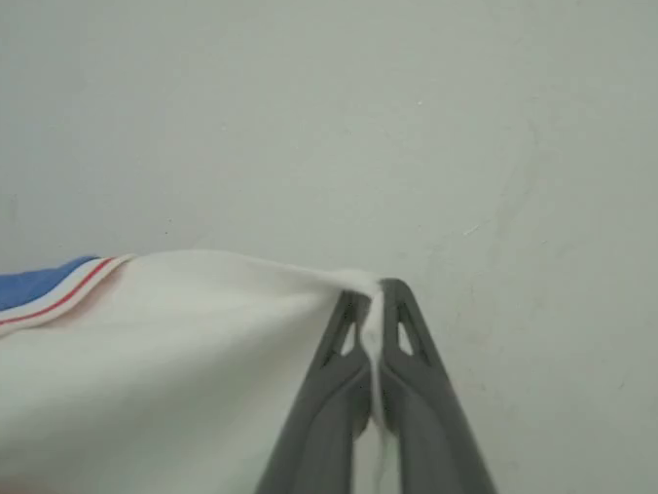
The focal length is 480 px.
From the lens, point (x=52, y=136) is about 8.1 in away.
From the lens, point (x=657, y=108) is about 9.1 in away.
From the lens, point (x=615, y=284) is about 7.3 in away.
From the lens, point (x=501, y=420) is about 7.9 in away.
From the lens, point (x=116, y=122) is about 7.9 in away.
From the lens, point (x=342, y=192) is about 7.7 in away.
